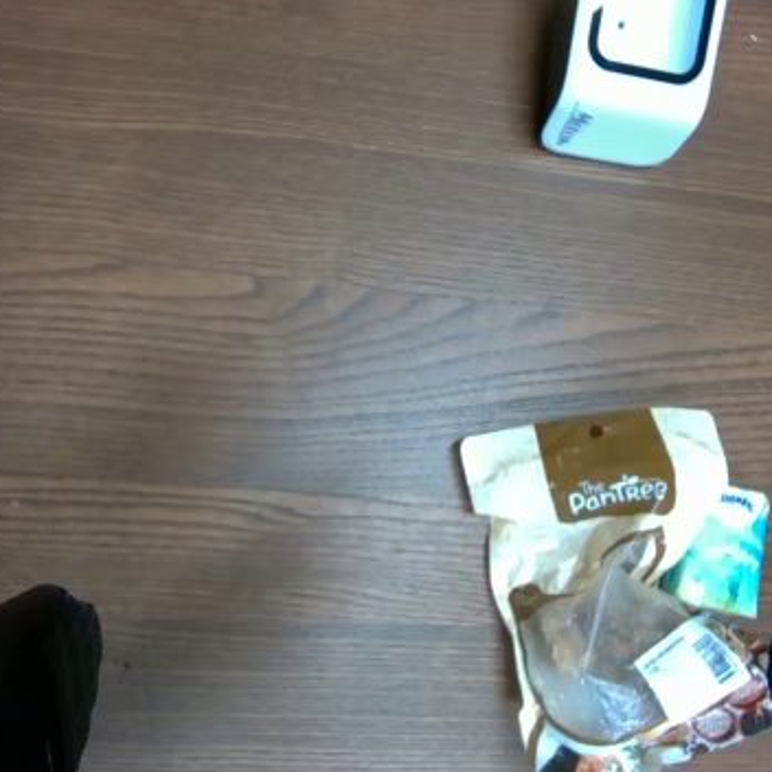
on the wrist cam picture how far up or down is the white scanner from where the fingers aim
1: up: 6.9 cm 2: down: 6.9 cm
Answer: 1: up: 6.9 cm
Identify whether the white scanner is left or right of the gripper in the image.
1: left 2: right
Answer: 2: right
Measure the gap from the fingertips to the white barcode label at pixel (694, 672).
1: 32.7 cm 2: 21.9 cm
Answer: 1: 32.7 cm
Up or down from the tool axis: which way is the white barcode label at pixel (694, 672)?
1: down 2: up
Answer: 1: down
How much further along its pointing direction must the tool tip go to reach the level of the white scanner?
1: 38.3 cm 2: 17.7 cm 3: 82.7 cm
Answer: 1: 38.3 cm
